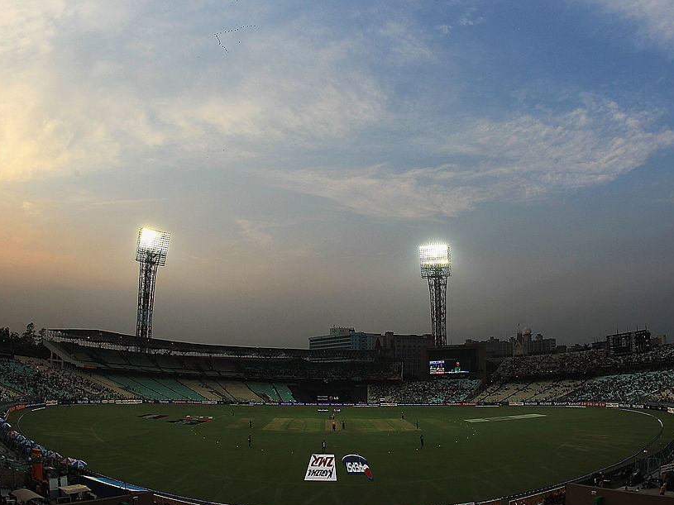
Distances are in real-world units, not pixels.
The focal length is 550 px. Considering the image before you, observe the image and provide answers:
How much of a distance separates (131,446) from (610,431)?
4292 centimetres

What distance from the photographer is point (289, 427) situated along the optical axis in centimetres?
5723

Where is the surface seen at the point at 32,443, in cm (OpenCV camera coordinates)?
(-1915, 1203, 3501)

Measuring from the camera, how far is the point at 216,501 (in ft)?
95.4

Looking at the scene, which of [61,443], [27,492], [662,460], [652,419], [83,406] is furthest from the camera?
[83,406]

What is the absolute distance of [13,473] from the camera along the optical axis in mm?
25041

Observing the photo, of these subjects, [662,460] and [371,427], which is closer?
[662,460]

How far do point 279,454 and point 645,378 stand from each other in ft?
199

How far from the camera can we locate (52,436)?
46.1 meters

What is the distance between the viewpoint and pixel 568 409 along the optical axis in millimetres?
71597

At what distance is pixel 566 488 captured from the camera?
26158mm

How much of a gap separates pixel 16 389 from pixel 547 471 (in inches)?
2413

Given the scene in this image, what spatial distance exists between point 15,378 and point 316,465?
5225cm

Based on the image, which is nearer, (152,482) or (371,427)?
(152,482)

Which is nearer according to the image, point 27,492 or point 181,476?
point 27,492

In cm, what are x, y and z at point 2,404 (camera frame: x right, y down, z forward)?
(-3288, 1495, 5473)

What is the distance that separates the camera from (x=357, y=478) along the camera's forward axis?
111ft

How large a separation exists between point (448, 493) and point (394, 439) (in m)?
19.1

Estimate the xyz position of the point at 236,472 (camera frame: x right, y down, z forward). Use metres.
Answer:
(-6.52, 14.27, 35.63)

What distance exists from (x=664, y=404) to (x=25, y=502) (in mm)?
63229

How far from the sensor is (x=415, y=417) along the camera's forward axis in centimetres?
6813

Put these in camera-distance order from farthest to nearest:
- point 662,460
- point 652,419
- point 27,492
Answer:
point 652,419 → point 662,460 → point 27,492

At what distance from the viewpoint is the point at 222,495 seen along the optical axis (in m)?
30.2
